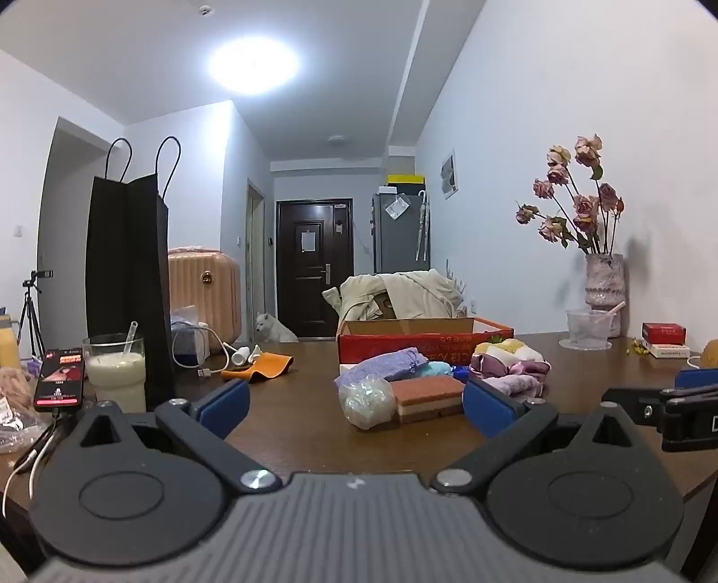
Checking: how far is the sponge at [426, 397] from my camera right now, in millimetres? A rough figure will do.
Roughly 380 mm
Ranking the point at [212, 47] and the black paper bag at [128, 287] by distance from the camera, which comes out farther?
The point at [212, 47]
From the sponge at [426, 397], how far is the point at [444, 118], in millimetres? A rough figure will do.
Roughly 2775 mm
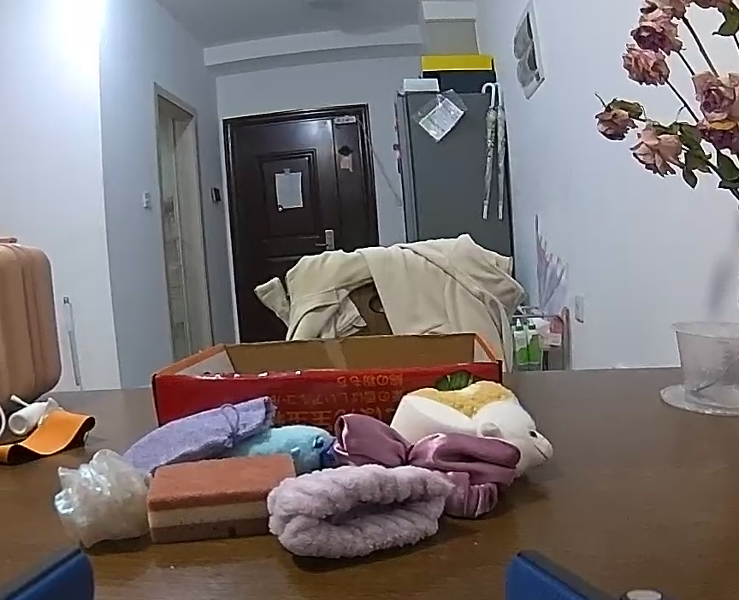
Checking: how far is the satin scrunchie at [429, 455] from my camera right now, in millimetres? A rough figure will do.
Roughly 403 mm
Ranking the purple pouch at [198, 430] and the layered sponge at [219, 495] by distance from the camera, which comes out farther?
The purple pouch
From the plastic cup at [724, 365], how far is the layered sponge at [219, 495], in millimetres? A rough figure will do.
Roughly 541 mm
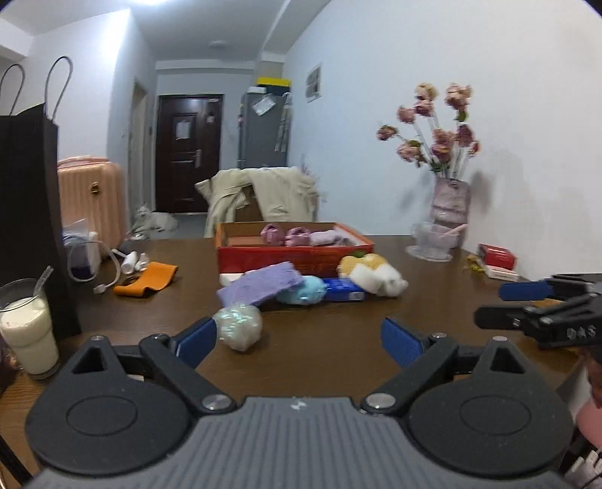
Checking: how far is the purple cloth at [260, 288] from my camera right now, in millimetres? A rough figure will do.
Roughly 446 mm
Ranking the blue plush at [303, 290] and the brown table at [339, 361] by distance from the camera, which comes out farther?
The blue plush
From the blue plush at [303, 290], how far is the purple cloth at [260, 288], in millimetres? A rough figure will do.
Roughly 70 mm
